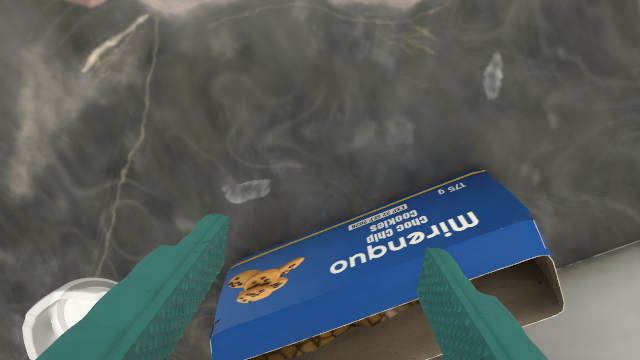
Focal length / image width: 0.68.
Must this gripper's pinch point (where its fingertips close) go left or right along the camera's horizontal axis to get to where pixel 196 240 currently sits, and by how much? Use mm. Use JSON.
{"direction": "left", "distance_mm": 48}

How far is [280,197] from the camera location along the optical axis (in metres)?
0.337

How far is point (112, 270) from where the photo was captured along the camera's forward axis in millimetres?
360

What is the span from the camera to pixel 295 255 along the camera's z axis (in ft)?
1.058

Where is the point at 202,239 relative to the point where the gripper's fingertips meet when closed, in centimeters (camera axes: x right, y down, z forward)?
(-4.7, -1.2, -3.6)

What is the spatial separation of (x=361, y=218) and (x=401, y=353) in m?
0.101

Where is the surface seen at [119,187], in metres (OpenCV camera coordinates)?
(-0.152, 0.006, 0.333)

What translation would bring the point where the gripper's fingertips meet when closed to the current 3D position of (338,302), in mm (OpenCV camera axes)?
(9, 37, 53)

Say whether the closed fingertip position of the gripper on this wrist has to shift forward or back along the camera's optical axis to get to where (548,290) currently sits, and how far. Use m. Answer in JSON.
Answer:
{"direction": "forward", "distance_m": 0.058}

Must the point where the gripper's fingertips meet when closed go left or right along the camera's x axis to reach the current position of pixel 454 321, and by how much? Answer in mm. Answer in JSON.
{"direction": "right", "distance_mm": 44}

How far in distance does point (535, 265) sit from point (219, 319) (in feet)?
0.693

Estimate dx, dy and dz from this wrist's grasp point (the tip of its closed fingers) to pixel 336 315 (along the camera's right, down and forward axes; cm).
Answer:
(0.7, 4.2, 4.6)

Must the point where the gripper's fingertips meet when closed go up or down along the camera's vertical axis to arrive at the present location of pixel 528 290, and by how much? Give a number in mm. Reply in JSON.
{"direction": "down", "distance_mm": 33}

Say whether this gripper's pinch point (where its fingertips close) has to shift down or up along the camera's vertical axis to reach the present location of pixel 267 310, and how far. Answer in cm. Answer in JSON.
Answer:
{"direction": "down", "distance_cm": 4.7}

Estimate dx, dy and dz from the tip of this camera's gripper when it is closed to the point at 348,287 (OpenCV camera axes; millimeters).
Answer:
(15, 29, 58)

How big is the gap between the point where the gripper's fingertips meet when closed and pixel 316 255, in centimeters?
10.6

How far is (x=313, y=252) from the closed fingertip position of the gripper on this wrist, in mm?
112

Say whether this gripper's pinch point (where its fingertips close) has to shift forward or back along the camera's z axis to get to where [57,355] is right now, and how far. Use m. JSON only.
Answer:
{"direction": "back", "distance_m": 0.113}

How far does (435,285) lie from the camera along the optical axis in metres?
0.180

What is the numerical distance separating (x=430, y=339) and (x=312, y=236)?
11.5 cm
